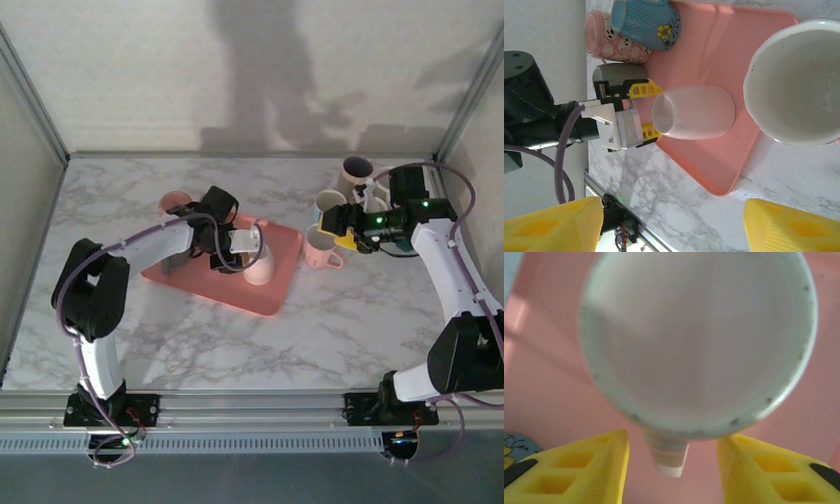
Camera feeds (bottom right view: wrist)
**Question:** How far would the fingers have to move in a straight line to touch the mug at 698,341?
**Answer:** ~62 mm.

